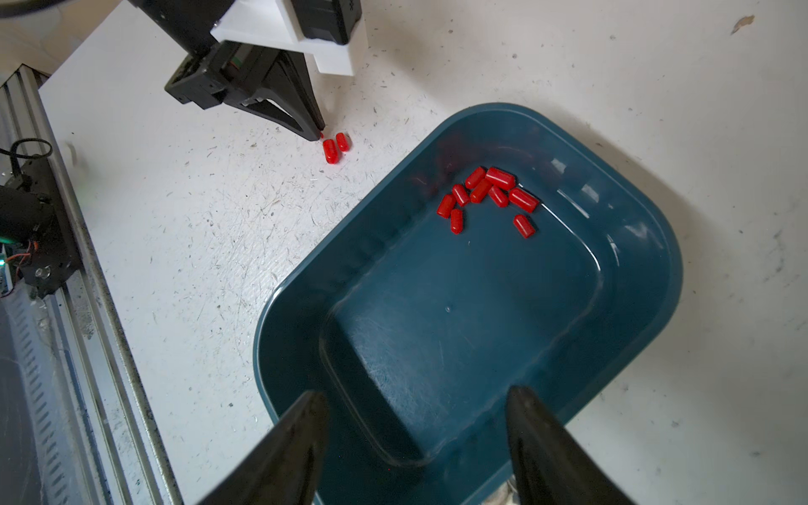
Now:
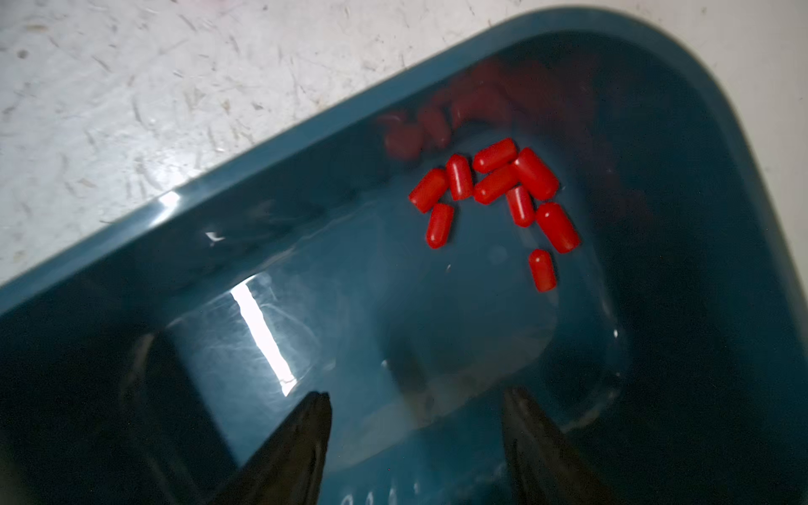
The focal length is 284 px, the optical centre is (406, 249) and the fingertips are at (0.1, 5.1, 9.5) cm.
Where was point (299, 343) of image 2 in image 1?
[399, 308]
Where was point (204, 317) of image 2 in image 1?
[349, 303]
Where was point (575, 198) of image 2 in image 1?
[528, 180]
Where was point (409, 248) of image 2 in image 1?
[445, 238]
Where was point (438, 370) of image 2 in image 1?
[483, 304]
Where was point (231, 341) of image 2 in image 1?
[365, 315]
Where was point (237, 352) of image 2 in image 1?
[369, 320]
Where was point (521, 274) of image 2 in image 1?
[513, 231]
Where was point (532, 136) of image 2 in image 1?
[491, 160]
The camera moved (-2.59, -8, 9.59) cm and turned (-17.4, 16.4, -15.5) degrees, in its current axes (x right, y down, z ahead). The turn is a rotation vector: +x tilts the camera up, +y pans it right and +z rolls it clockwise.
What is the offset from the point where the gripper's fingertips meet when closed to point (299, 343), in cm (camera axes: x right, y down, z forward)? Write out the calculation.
In image 1: (399, 308)
Lens distortion: small
Without the rotation = (399, 308) rotated by (17.4, -16.4, 15.5) degrees = (311, 206)
Shift in y = 206 - 343 = -137 px
Pixels from centre = 206 - 249 = -43 px
Depth = (focal length × move down - pixels from centre × move ahead) / shift = (284 × (-8) - (-43) × 9.59) / (-137) = (-2272 - (-412.37)) / (-137) = -1859.63 / (-137) = 13.6 cm
Right of the camera ≈ -5.2 cm
Down from the camera ≈ 4.2 cm
From the fingertips = (right, down, depth) - fingertips = (-5.2, 4.2, 13.6) - (0.1, 5.1, 9.5) = (-5.3, -0.9, 4.1) cm
Is that point where the fingertips would close? no
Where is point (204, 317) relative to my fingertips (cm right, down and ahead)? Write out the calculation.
In image 1: (349, 303)
Lens distortion: small
Without the rotation = (349, 303) rotated by (17.4, -16.4, 15.5) degrees = (255, 186)
Shift in y = 186 - 317 = -131 px
Pixels from centre = 186 - 249 = -63 px
Depth = (focal length × move down - pixels from centre × move ahead) / shift = (284 × (-8) - (-63) × 9.59) / (-131) = (-2272 - (-604.17)) / (-131) = -1667.83 / (-131) = 12.7 cm
Right of the camera ≈ -9.1 cm
Down from the camera ≈ 2.9 cm
From the fingertips = (right, down, depth) - fingertips = (-9.1, 2.9, 12.7) - (0.1, 5.1, 9.5) = (-9.2, -2.2, 3.2) cm
Is that point where the fingertips would close? no
